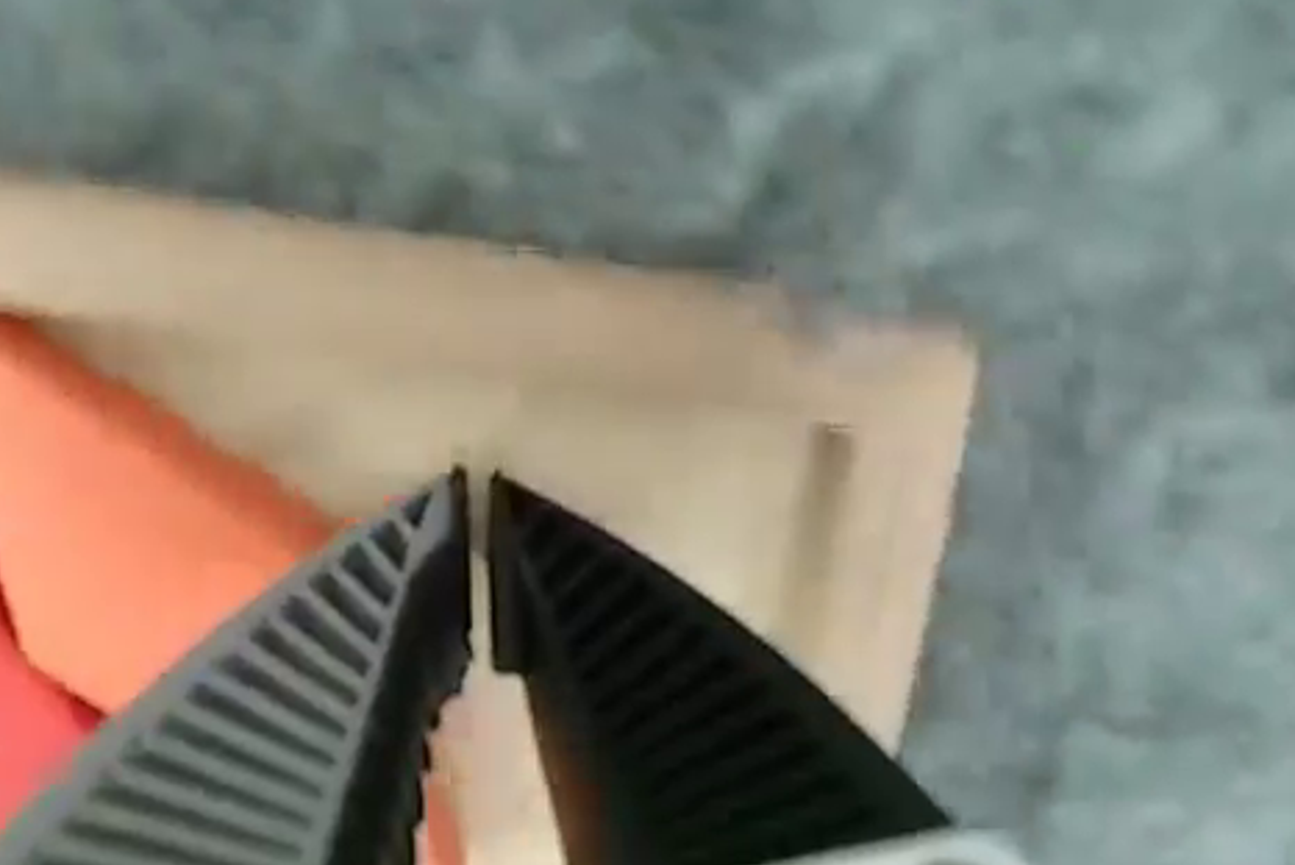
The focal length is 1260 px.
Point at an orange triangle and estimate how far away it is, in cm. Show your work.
Position in the image: (106, 507)
Edge pixels: (11, 616), (147, 400)
Apparent size = sqrt((147 - 11)^2 + (616 - 400)^2) = 255 px
True size: about 2.4 cm
Depth = focal length * true size / apparent size = 1260 * 2.4 / 255 = 11.9 cm
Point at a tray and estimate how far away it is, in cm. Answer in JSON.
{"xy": [551, 298], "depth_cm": 10.4}
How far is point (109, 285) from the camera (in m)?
0.107
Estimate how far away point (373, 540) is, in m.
0.108
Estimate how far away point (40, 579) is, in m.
0.117
